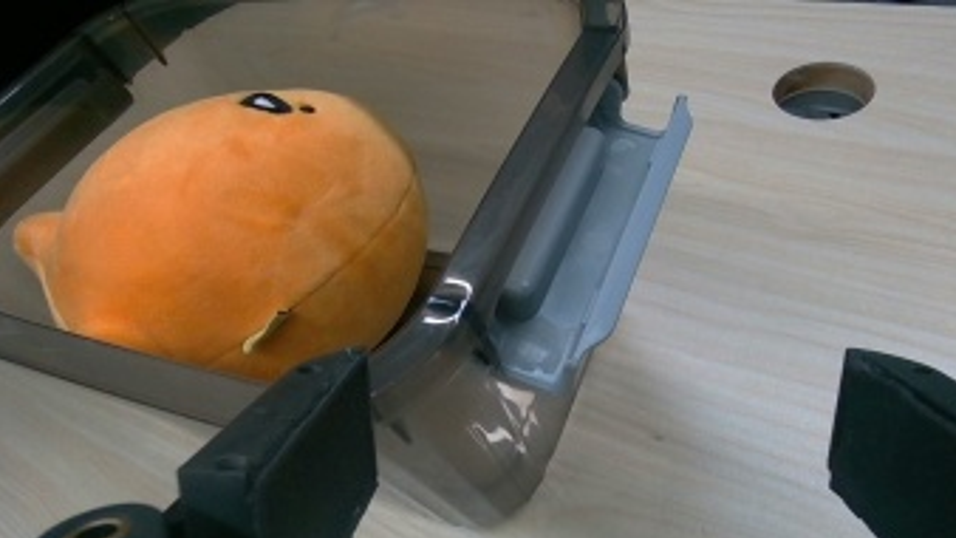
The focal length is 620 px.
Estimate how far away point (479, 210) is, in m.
0.14
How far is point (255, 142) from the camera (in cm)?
20.9
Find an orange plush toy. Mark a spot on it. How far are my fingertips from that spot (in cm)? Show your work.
Where the fingertips would meet: at (596, 375), depth ≈ 11.2 cm
Orange plush toy: at (224, 259), depth ≈ 19.6 cm
Ahead = object depth - fingertip depth = 19.6 - 11.2 = 8.4 cm
Right of the fingertips ≈ -11.2 cm
Down from the fingertips ≈ -3.2 cm
Distance = √(ahead² + right² + down²) = √(8.4² + (-11.2)² + (-3.2)²) = 14.4 cm
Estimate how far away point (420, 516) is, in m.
0.24
